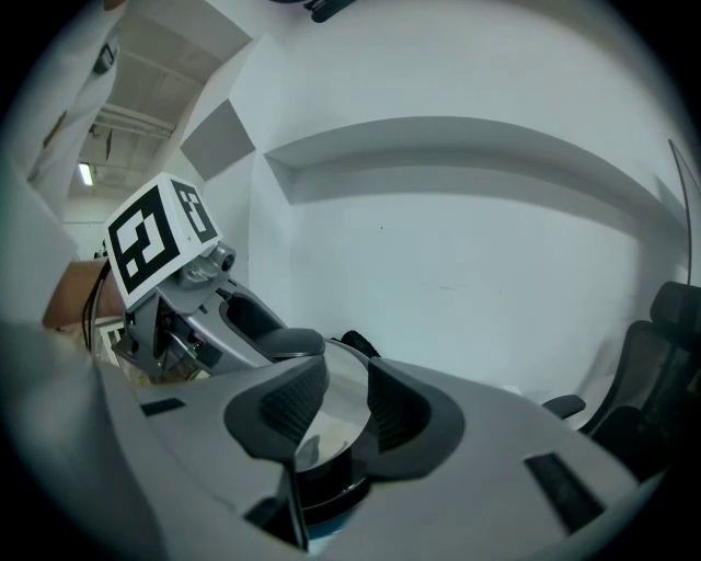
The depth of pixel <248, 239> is 46.3 centimetres.
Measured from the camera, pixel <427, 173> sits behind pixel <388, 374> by 35.5 centimetres.
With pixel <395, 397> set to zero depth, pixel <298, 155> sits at 40.6 centimetres.
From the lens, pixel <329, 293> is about 59.1 centimetres away.
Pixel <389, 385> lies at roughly 8.1 centimetres from the camera.
